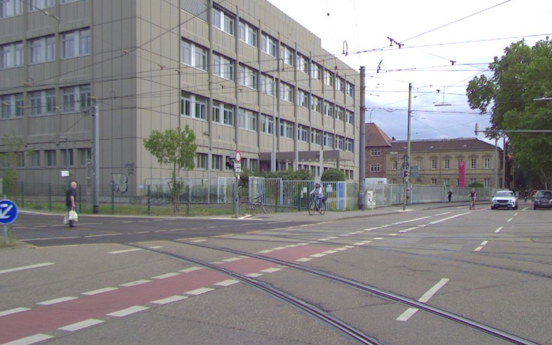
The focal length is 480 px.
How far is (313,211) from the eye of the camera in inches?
1134

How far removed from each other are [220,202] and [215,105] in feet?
50.6

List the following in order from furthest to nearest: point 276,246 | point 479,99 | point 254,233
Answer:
point 479,99, point 254,233, point 276,246

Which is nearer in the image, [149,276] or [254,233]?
[149,276]

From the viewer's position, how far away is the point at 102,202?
36976 millimetres

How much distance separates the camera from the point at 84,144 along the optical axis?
138 feet

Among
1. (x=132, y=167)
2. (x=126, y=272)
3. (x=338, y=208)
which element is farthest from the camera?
(x=132, y=167)

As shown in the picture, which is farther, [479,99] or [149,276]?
[479,99]

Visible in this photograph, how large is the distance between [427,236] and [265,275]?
843 centimetres

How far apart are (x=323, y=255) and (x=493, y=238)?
668cm

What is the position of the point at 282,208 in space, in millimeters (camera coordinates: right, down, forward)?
(386, 2090, 29227)

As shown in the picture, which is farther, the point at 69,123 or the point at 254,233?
the point at 69,123

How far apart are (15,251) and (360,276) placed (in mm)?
8029

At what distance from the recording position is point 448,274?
8.28 metres

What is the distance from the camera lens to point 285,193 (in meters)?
34.8

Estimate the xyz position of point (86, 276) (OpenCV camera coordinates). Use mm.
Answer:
(-3274, 1740, 8417)

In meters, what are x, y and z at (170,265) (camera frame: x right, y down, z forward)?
(-2.04, 1.74, 9.36)

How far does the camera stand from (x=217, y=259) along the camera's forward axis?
10.1 m

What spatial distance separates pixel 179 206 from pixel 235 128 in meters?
21.0

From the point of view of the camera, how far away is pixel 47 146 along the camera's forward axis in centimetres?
4425

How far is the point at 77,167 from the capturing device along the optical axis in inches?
1671

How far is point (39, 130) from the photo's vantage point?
4504cm

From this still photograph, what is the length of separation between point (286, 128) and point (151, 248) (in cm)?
5139
